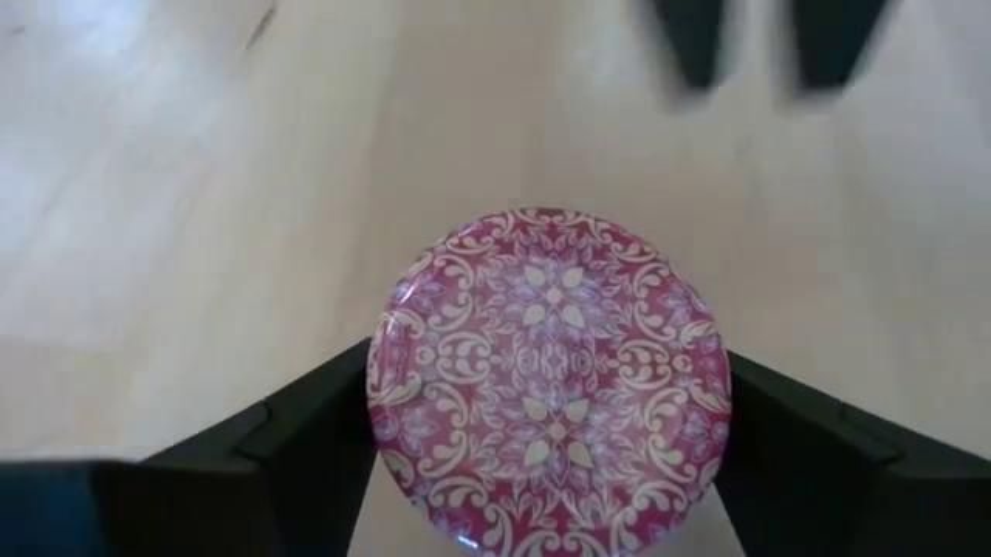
Q1. How far is the round patterned bowl at pixel (548,365) from the end effector fingertips, in inches?
A1. 1.1

